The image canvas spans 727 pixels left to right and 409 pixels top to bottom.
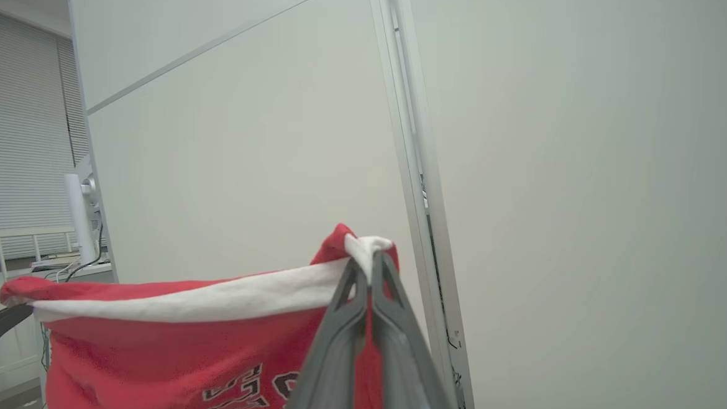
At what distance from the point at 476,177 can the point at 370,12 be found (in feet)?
1.301

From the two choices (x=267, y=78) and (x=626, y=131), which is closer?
(x=626, y=131)

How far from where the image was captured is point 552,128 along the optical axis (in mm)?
534

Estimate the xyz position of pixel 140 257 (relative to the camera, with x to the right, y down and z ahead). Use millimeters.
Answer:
(-681, 162, 921)

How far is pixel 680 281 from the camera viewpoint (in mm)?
446

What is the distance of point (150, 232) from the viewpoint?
902 mm

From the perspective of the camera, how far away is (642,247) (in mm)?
470

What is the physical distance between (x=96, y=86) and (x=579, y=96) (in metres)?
1.191

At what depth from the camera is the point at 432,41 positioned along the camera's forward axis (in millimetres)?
624

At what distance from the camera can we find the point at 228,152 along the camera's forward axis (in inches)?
30.99

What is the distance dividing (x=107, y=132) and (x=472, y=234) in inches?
40.54

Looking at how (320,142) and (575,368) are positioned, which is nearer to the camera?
(575,368)

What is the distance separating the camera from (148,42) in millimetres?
883

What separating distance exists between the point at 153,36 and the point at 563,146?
1.051 metres

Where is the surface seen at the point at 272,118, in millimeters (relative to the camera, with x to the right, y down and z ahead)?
(-212, -200, 737)

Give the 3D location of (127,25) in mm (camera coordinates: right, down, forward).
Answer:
(-626, -476, 841)

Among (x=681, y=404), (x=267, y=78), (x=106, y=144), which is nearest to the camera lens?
(x=681, y=404)

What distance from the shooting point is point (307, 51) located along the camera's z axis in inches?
27.65

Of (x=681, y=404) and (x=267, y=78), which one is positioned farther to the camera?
(x=267, y=78)

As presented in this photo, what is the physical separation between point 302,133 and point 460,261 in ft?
1.451

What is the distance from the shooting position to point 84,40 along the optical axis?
89.1 cm

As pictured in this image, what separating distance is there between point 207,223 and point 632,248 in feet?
3.019

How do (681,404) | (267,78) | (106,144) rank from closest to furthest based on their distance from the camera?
(681,404), (267,78), (106,144)
